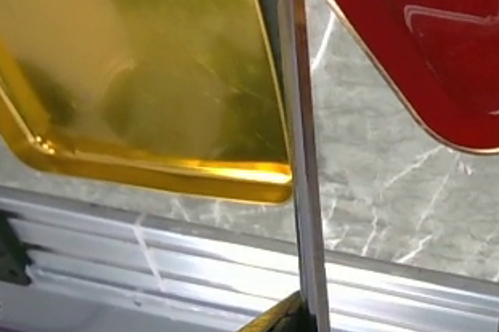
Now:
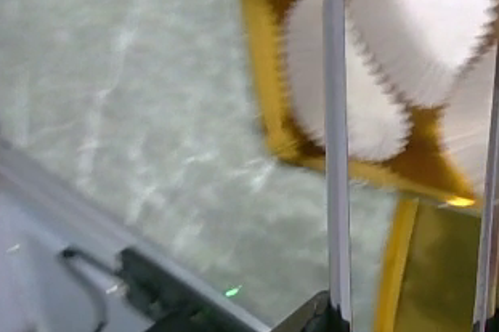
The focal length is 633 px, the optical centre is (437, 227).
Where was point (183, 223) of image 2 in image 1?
out of view
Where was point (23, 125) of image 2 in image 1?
out of view
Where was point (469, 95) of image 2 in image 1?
out of view
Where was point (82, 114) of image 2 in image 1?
out of view
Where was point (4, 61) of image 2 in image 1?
out of view
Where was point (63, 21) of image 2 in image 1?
out of view
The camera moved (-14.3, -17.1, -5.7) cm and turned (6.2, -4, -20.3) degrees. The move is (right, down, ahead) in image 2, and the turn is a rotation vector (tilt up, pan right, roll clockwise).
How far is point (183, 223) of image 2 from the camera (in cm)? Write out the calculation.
Same point in image 1: out of view, so can't triangulate
Estimated depth ≈ 48.6 cm
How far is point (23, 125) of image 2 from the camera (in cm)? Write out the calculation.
Same point in image 1: out of view, so can't triangulate
Estimated depth ≈ 54.4 cm
